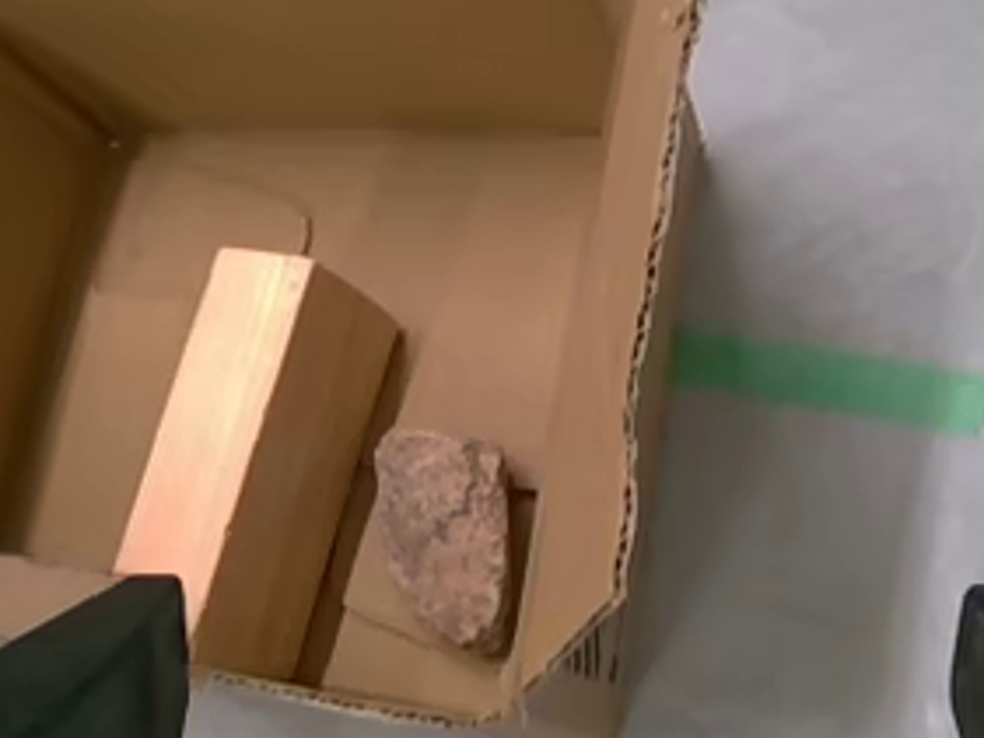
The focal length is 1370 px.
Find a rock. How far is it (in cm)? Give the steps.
Pixel: (442, 487)
Edges: (442, 435), (442, 634)
Size in the image = 634 − 435 = 199 px
Physical size ≈ 5.8 cm
Distance = focal length × physical size / size in the image = 1370 × 5.8 / 199 = 39.9 cm
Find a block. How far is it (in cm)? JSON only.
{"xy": [264, 428], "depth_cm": 38.8}
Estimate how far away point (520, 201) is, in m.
0.455
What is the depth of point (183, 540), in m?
0.382
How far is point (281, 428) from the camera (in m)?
0.396
